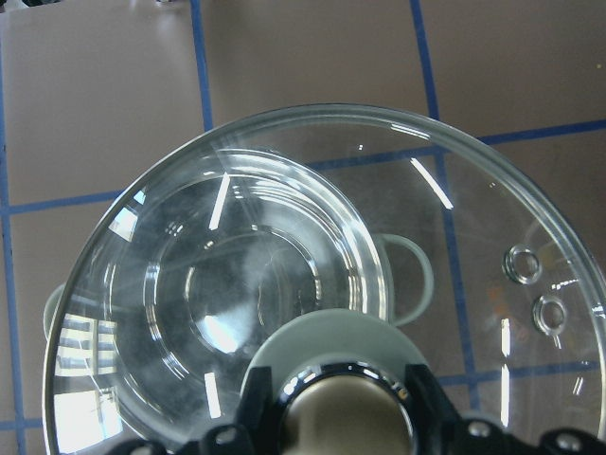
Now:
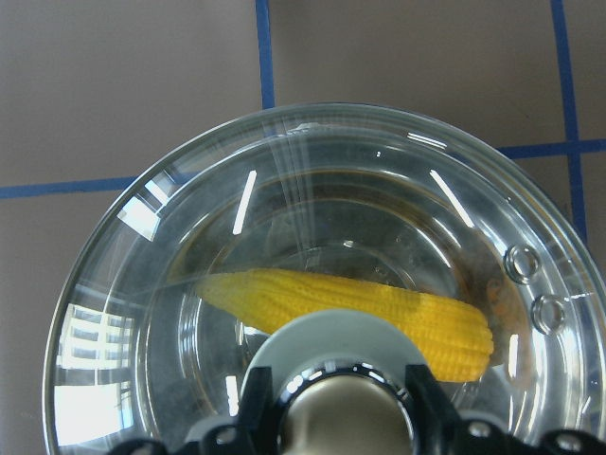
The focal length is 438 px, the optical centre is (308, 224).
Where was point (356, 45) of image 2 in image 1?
[286, 88]
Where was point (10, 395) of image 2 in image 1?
[36, 378]
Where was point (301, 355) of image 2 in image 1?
moved
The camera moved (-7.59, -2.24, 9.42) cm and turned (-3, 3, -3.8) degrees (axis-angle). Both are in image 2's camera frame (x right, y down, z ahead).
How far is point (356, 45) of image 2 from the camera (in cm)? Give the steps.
Same point in image 1: (286, 88)
Lens distortion: small
Corrected for the turn = (286, 88) rotated by (3, -3, 3.8) degrees = (272, 60)
Disparity in x = 272 - 356 = -84 px
Pixels from centre = 272 - 308 = -36 px
Depth = (focal length * move right - pixels from centre * move ahead) / disparity = (438 * (-7.59) - (-36) * 9.42) / (-84) = (-3324.42 - (-339.12)) / (-84) = -2985.3 / (-84) = 35.5 cm
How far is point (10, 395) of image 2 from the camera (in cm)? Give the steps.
Same point in image 1: (36, 378)
Lens distortion: small
Corrected for the turn = (36, 378) rotated by (3, -3, 3.8) degrees = (-1, 338)
Disparity in y = 338 - 395 = -57 px
Pixels from centre = 338 - 224 = 114 px
Depth = (focal length * move down - pixels from centre * move ahead) / disparity = (438 * (-2.24) - 114 * 9.42) / (-57) = (-981.12 - 1073.88) / (-57) = -2055 / (-57) = 36.1 cm
